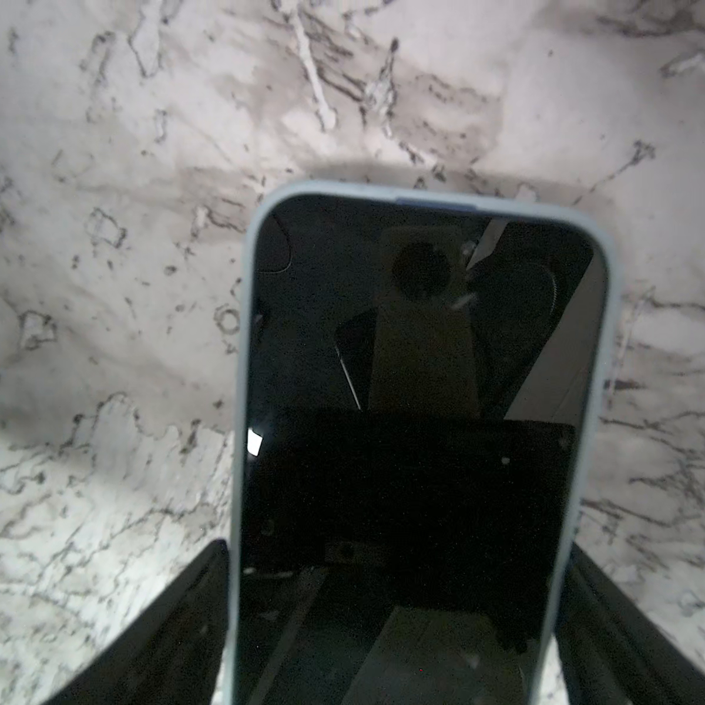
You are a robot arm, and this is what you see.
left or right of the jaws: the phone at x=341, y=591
left

